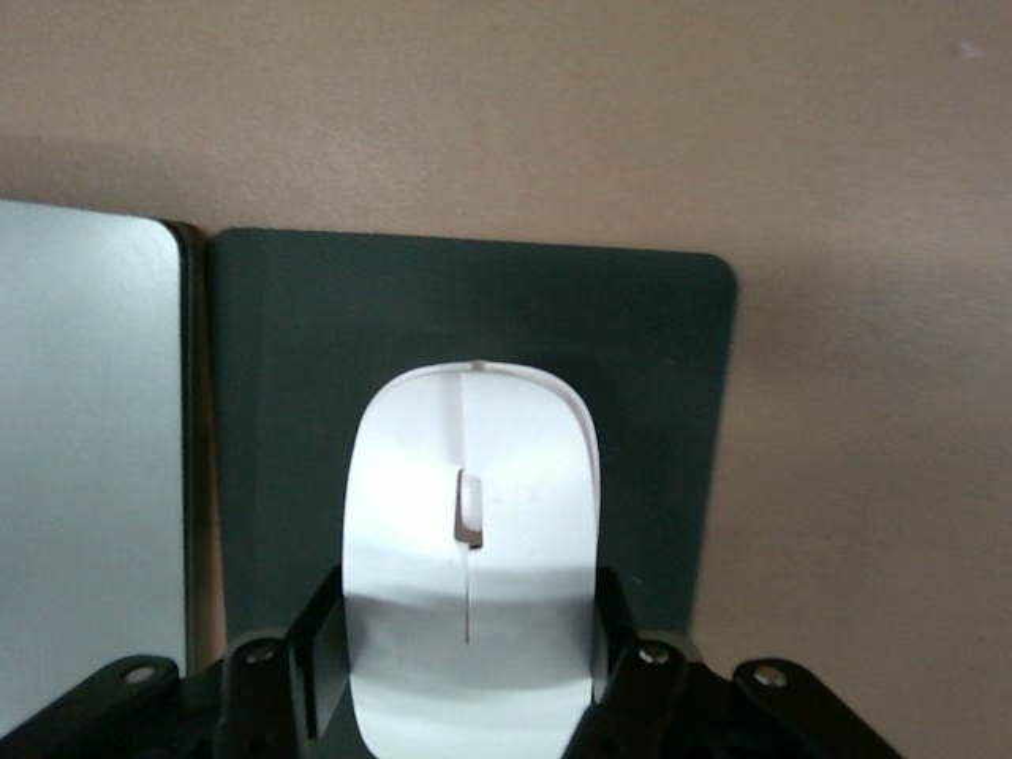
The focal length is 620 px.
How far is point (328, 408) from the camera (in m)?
0.194
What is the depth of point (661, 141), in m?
0.173
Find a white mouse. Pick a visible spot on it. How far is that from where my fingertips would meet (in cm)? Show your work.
Where the fingertips would meet: pixel (472, 618), depth ~ 16.4 cm
White mouse: pixel (472, 498), depth ~ 12.8 cm
Ahead = object depth - fingertip depth = 12.8 - 16.4 = -3.6 cm
Right of the fingertips ~ 0.2 cm
Down from the fingertips ~ -3.9 cm
Total distance = sqrt(ahead**2 + right**2 + down**2) = sqrt((-3.6)**2 + 0.2**2 + (-3.9)**2) = 5.3 cm
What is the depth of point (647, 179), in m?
0.175
